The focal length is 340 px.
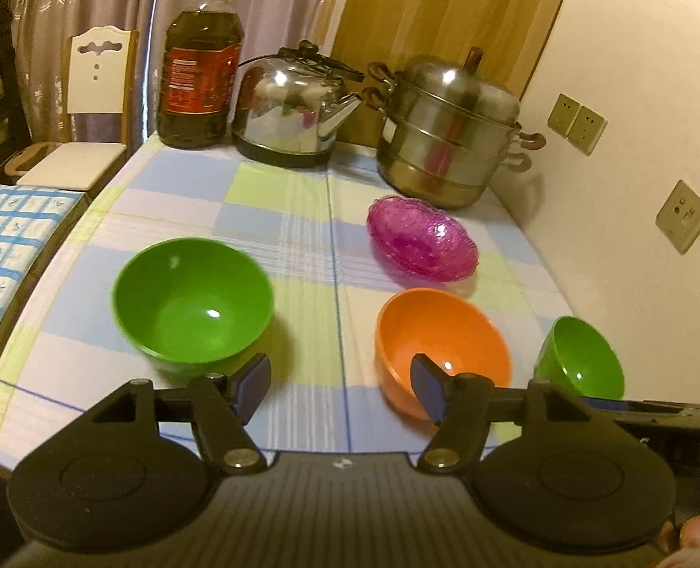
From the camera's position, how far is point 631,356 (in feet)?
1.39

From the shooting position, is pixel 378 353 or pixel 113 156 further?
pixel 113 156

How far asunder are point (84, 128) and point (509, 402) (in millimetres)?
2167

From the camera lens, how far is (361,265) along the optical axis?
1.648 ft

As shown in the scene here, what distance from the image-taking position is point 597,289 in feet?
1.72

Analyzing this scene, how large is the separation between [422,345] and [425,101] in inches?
17.44

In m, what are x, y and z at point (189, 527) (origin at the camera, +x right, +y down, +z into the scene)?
(-0.025, 0.039, 0.039)

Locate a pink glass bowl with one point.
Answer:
(421,236)

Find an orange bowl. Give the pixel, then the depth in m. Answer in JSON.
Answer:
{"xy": [440, 348], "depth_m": 0.384}

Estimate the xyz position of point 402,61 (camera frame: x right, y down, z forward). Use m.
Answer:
(0.128, -0.526, 0.678)

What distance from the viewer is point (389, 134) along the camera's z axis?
0.65m

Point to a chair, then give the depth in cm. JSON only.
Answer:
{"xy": [96, 89], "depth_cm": 99.8}

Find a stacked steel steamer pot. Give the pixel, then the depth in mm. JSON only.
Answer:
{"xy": [447, 131], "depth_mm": 568}

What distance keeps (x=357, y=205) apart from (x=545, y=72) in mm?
639

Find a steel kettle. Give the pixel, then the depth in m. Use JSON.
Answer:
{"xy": [293, 112], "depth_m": 0.585}

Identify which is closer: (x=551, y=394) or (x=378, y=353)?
(x=551, y=394)

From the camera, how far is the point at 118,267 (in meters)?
0.36

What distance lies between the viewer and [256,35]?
125.6cm

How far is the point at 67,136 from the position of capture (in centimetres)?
108.8

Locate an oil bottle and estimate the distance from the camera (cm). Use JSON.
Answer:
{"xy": [199, 69], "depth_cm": 48.9}

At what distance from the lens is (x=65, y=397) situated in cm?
23.3

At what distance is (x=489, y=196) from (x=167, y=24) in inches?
63.37

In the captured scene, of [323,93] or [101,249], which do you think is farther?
[323,93]
